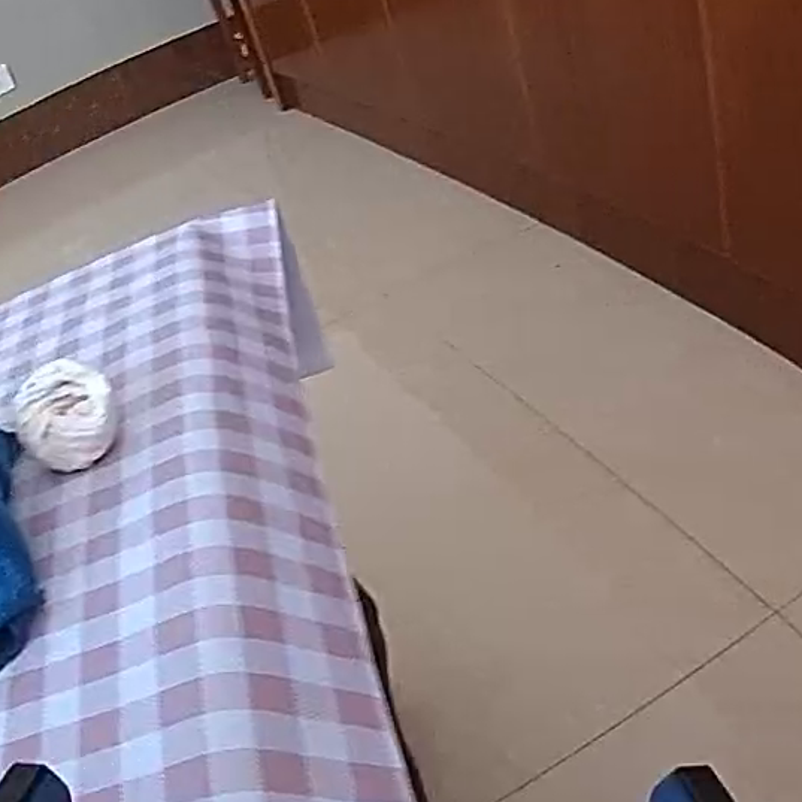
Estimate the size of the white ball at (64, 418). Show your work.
Actual size ≈ 4.6 cm
Endpoints: (50, 470), (79, 364)
Apparent size = √((79 − 50)² + (470 − 364)²) = 110 px
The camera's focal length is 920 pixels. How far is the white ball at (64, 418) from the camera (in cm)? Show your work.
Depth = focal length × actual size ÷ apparent size = 920 × 4.6 ÷ 110 = 38.5 cm
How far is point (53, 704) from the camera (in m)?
0.286
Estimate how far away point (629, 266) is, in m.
1.193
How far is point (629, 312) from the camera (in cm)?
112.8
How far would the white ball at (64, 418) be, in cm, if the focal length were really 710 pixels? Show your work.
Depth = focal length × actual size ÷ apparent size = 710 × 4.6 ÷ 110 = 29.7 cm
